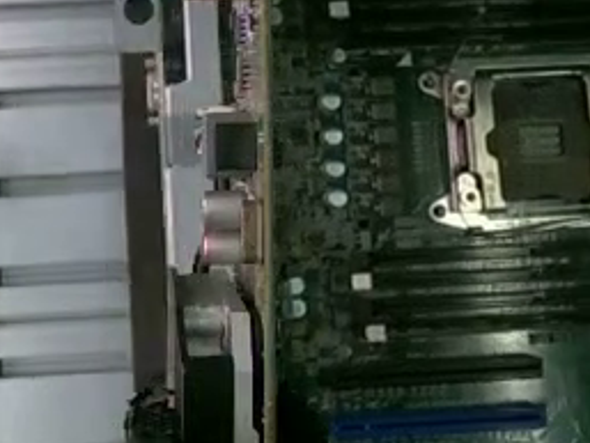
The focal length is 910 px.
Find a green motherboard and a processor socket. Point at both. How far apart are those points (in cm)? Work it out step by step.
Green motherboard: pixel (565, 251), depth ≈ 38.7 cm
Processor socket: pixel (540, 125), depth ≈ 39.1 cm
Offset across the image ≈ 5.5 cm
Depth offset = 39.1 - 38.7 = 0.4 cm
Distance = √(offset across the image² + depth offset²) = √(5.5² + 0.4²) = 5.5 cm
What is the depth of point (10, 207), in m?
0.405
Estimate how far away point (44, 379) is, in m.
0.398
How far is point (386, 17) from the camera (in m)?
0.395
